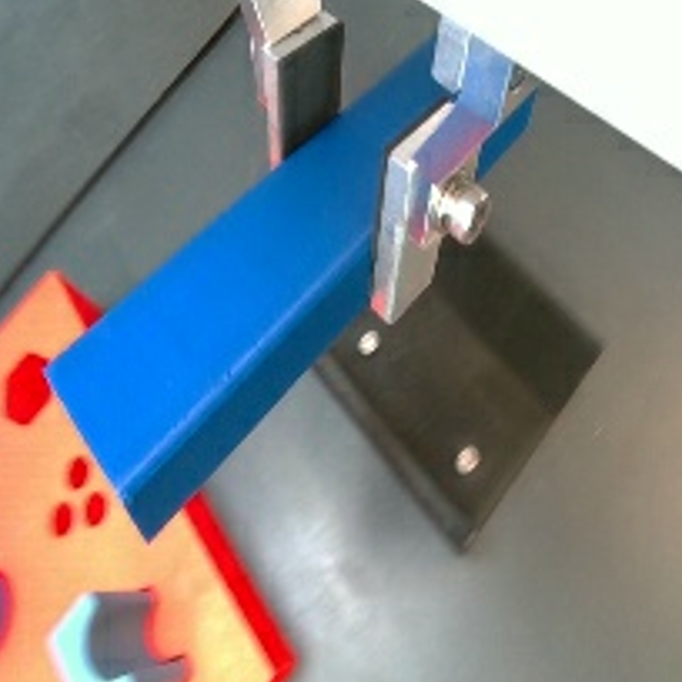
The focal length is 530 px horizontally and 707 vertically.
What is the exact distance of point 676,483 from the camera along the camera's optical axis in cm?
27.9

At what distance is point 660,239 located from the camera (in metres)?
0.31

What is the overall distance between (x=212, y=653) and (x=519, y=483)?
0.17 metres

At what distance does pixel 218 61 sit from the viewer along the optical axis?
405mm

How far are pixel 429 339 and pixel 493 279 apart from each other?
4.5 centimetres

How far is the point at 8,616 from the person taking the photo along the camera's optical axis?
268 millimetres

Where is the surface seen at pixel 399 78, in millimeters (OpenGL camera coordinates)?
(18, 63, -167)

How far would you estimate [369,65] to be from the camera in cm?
38.0

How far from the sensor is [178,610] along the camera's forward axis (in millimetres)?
256

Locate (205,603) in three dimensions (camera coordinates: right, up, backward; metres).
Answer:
(-0.067, -0.097, -0.255)

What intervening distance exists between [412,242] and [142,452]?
2.75 inches

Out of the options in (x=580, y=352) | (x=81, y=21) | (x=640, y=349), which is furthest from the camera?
(x=81, y=21)

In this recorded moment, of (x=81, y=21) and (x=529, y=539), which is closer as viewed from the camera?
(x=529, y=539)

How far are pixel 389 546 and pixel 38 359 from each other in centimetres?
22.9

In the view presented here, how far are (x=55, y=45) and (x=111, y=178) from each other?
78 millimetres

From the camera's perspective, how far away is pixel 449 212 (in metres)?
0.12

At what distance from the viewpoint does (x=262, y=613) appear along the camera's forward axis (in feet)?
0.93

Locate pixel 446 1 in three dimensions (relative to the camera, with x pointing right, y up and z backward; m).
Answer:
(0.016, 0.040, -0.082)

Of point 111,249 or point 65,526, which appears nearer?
point 65,526

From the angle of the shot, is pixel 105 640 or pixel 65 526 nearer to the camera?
pixel 105 640

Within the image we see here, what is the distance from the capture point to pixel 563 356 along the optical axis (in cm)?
27.8

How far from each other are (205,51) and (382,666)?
1.166 feet

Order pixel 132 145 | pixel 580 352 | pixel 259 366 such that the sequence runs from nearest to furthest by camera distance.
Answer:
pixel 259 366 → pixel 580 352 → pixel 132 145
